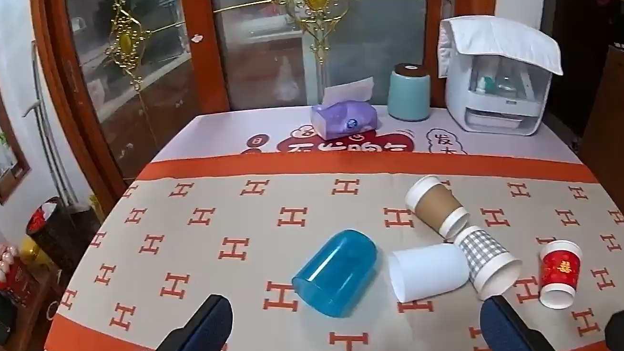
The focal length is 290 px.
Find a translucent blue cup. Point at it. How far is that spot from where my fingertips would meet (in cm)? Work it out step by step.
Where the fingertips would meet: at (352, 291), depth ≈ 13.1 cm
Translucent blue cup: at (332, 282), depth ≈ 32.9 cm
Ahead = object depth − fingertip depth = 32.9 − 13.1 = 19.8 cm
Right of the fingertips ≈ -2.4 cm
Down from the fingertips ≈ 4.2 cm
Distance = √(ahead² + right² + down²) = √(19.8² + (-2.4)² + 4.2²) = 20.4 cm
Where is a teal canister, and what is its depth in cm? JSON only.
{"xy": [408, 83], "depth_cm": 65.0}
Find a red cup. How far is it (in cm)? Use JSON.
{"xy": [559, 258], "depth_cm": 32.4}
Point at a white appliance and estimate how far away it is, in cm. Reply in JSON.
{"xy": [498, 64], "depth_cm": 57.3}
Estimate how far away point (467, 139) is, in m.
0.660
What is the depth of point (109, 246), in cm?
41.7
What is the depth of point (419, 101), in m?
0.685
